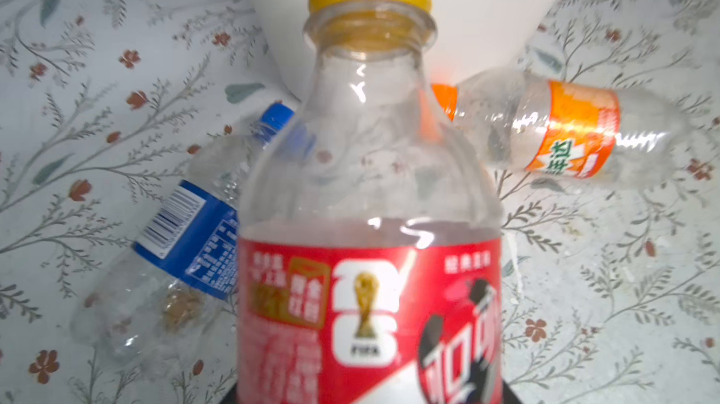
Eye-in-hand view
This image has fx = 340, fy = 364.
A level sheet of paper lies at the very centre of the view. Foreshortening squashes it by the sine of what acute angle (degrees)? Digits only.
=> 71
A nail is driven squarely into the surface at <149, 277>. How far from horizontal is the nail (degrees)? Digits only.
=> 82
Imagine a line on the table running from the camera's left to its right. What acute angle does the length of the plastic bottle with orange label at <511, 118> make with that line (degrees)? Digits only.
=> 15
